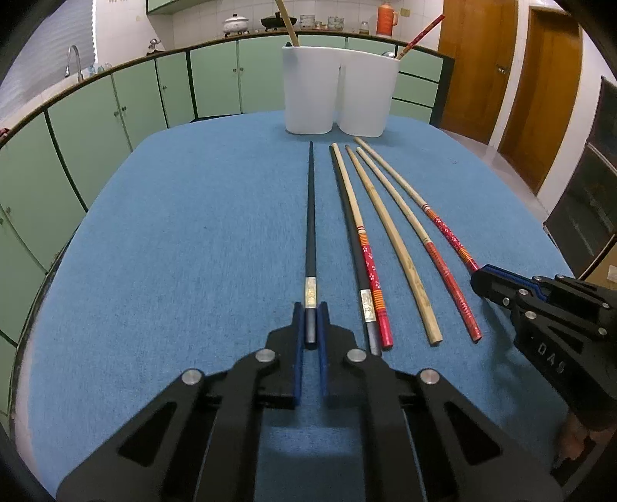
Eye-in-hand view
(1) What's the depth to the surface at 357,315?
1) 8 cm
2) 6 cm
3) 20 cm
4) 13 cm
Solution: 4
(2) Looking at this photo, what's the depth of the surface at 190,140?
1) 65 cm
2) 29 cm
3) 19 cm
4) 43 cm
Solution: 2
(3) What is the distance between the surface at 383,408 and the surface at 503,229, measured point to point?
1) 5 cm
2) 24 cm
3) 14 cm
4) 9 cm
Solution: 2
